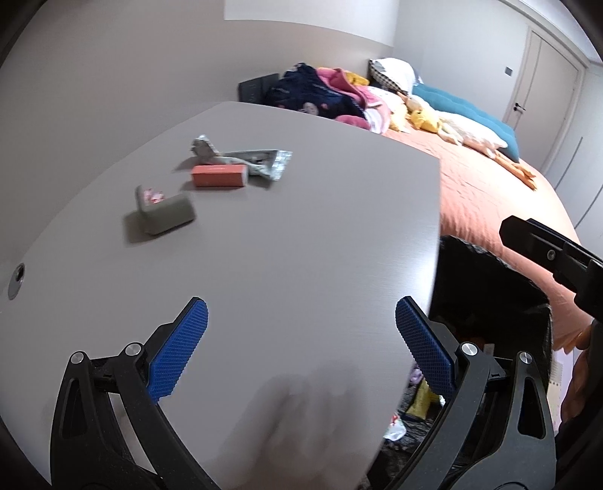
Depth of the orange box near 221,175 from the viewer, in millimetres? roughly 247 millimetres
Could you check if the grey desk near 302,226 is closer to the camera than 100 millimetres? no
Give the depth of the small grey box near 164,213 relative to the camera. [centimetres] roughly 19.1 centimetres
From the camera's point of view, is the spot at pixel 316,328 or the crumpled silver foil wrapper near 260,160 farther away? the crumpled silver foil wrapper near 260,160
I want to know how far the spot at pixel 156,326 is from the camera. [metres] roughly 0.150 metres
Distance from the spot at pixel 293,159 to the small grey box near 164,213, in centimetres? roughly 18.4 centimetres
